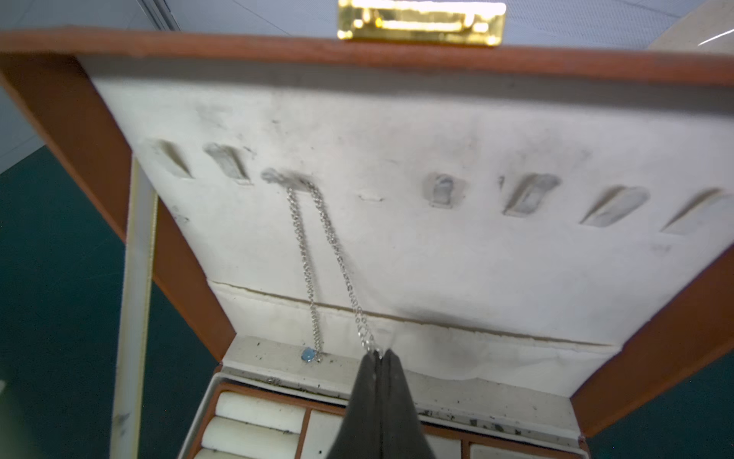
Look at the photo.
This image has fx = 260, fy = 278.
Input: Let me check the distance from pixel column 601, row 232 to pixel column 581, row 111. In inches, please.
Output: approximately 1.7 in
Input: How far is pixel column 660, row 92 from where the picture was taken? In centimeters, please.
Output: approximately 5.9 cm
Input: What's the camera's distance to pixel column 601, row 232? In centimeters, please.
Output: approximately 8.6 cm
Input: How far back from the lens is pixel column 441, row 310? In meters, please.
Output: approximately 0.126 m
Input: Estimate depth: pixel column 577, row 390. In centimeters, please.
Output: approximately 15.1 cm
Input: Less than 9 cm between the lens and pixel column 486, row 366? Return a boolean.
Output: false
